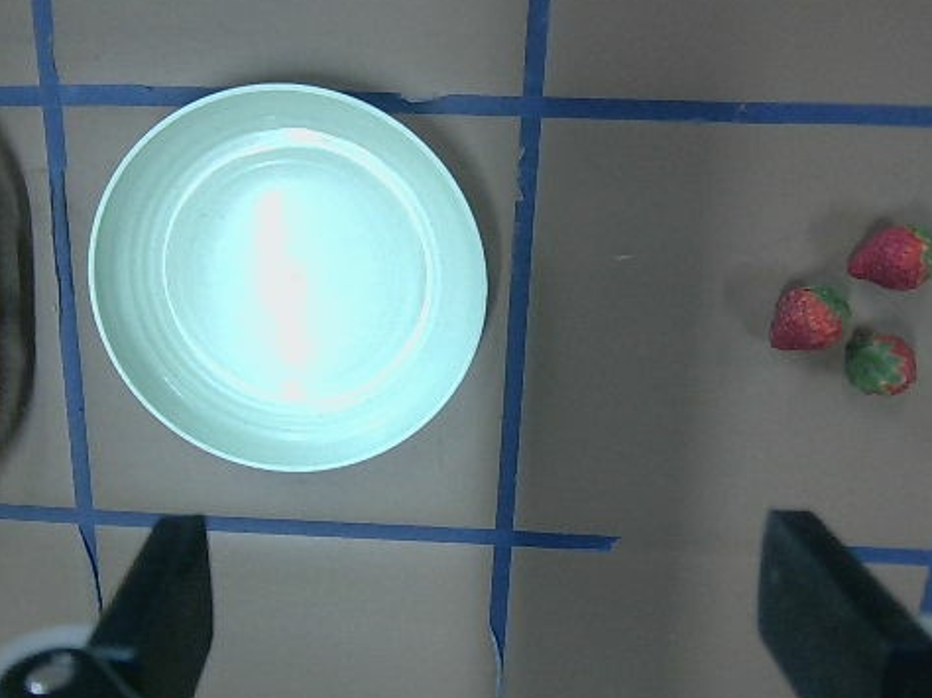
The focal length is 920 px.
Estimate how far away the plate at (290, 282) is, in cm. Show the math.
True size ≈ 19.7 cm
Edges: (107, 187), (467, 368)
Apparent size = √((467 - 107)² + (368 - 187)²) = 403 px
Depth = focal length · true size / apparent size = 920 · 19.7 / 403 = 45.0 cm
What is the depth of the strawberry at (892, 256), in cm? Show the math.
True size ≈ 2.9 cm
Edges: (892, 227), (892, 288)
Apparent size = 288 - 227 = 61 px
Depth = focal length · true size / apparent size = 920 · 2.9 / 61 = 43.7 cm
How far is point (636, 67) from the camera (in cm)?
43.6
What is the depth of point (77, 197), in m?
0.469
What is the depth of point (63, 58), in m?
0.450
